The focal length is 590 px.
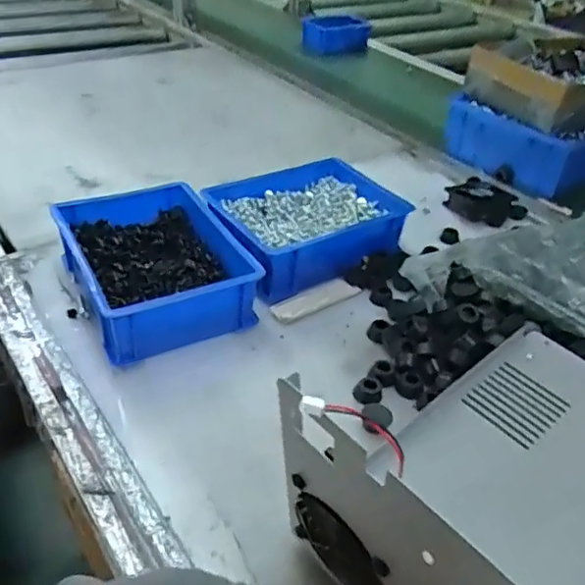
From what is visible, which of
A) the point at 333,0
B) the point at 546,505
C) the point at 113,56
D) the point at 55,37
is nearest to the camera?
the point at 546,505

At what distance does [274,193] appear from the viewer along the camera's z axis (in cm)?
68.9

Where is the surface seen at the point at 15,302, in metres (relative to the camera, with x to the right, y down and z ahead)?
(-0.267, 0.010, 0.567)

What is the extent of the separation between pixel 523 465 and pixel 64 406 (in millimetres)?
350

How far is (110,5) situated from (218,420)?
1.52 metres

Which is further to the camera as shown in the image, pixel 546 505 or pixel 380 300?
pixel 380 300

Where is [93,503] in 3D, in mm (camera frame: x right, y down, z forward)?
(-136, 144, 404)

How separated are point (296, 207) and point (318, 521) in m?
0.43

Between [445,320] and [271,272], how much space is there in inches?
6.69

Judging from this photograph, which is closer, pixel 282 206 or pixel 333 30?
pixel 282 206

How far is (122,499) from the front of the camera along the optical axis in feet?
1.32

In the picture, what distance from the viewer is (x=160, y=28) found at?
149.4 cm

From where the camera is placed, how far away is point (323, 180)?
72.9 cm

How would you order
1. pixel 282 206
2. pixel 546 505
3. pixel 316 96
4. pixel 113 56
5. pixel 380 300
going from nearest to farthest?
pixel 546 505 < pixel 380 300 < pixel 282 206 < pixel 316 96 < pixel 113 56

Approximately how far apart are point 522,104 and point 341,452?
2.124ft

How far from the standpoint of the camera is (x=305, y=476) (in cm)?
32.1

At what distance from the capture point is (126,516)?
395 millimetres

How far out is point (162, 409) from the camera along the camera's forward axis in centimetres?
48.9

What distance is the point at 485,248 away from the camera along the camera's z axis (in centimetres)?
59.5

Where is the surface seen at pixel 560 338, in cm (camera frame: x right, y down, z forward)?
(23.3, 4.0, 51.1)

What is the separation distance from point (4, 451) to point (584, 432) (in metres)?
1.23

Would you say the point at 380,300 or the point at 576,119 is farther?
the point at 576,119

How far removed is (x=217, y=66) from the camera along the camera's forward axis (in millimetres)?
1238
